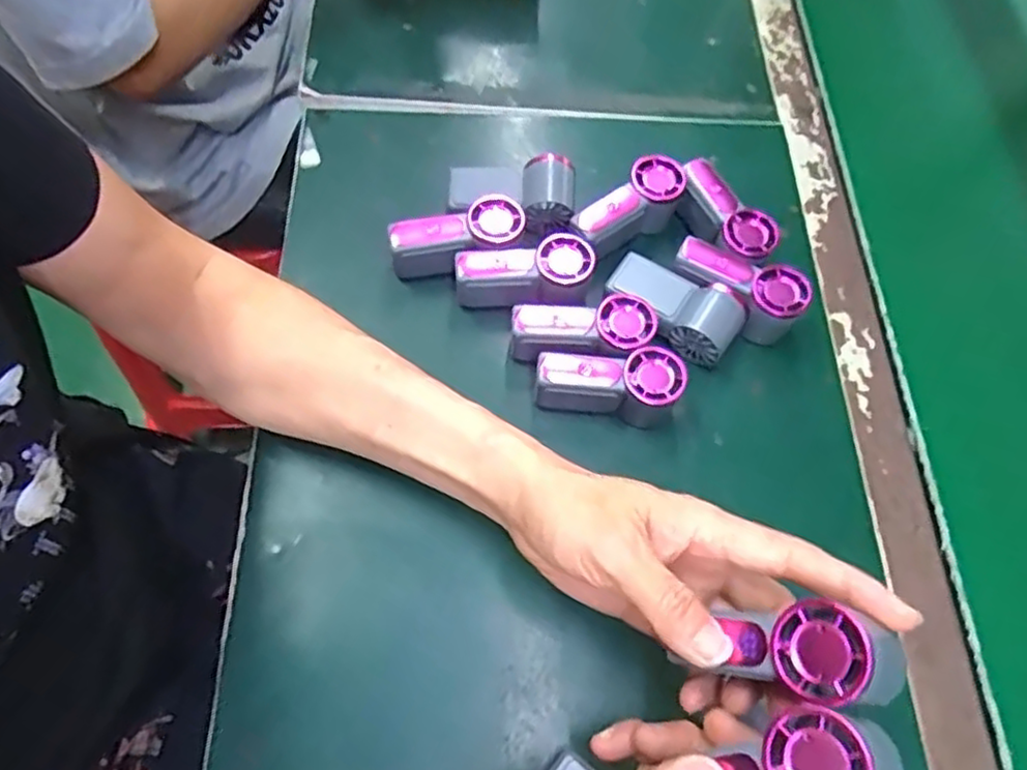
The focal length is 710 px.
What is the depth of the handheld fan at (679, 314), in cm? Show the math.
Edge pixels: (619, 263), (733, 341)
Physical size ≈ 9.6 cm
Size in pixels = √((733 - 619)² + (341 - 263)²) = 138 px
Depth = focal length × physical size / size in pixels = 710 × 9.6 / 138 = 49.4 cm
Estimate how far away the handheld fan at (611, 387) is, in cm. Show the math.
Edge pixels: (534, 385), (687, 385)
Physical size ≈ 10.0 cm
Size in pixels = 687 - 534 = 153 px
Depth = focal length × physical size / size in pixels = 710 × 10.0 / 153 = 46.4 cm
